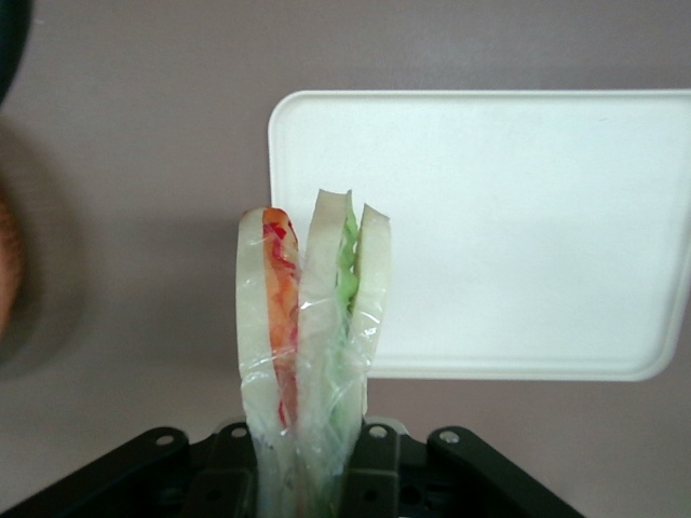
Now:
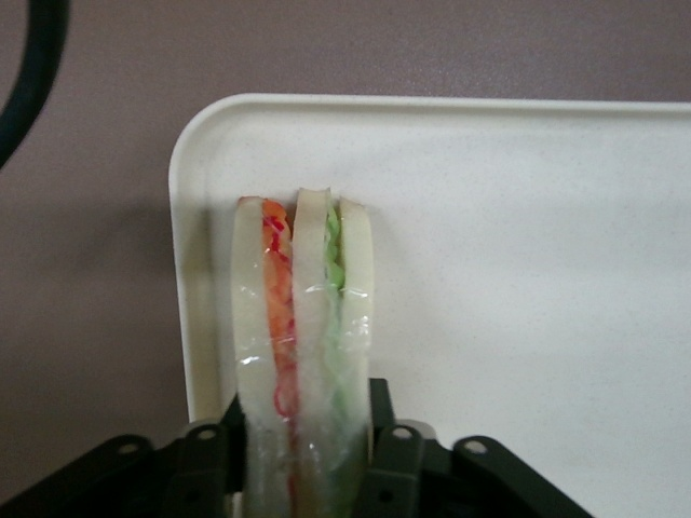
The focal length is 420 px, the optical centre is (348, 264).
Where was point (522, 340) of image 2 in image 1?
[438, 212]
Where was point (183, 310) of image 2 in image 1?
[272, 194]
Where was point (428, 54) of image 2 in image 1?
[387, 70]
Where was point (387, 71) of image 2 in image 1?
[368, 78]
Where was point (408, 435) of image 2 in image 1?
on the gripper
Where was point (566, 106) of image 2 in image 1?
[452, 93]
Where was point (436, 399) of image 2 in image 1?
[396, 244]
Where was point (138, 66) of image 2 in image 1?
[253, 78]
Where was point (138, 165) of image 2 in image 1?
[252, 125]
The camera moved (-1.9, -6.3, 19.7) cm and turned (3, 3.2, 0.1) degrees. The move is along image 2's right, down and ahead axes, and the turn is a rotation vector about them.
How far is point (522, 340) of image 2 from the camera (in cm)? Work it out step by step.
In image 1: (438, 212)
Lens distortion: small
Corrected for the turn = (438, 212) rotated by (-3, -3.2, -0.1) degrees = (413, 234)
Parallax in x = 413 - 522 = -109 px
Pixels from centre = 413 - 348 = 65 px
Depth = (focal length * move right - pixels from centre * move ahead) / parallax = (420 * (-1.9) - 65 * 19.7) / (-109) = (-798 - 1280.5) / (-109) = -2078.5 / (-109) = 19.1 cm
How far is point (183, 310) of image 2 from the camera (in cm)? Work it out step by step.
In image 1: (272, 194)
Lens distortion: small
Corrected for the turn = (272, 194) rotated by (-3, -3.2, -0.1) degrees = (248, 216)
Parallax in y = 216 - 310 = -94 px
Pixels from centre = 216 - 264 = -48 px
Depth = (focal length * move down - pixels from centre * move ahead) / parallax = (420 * (-6.3) - (-48) * 19.7) / (-94) = (-2646 - (-945.6)) / (-94) = -1700.4 / (-94) = 18.1 cm
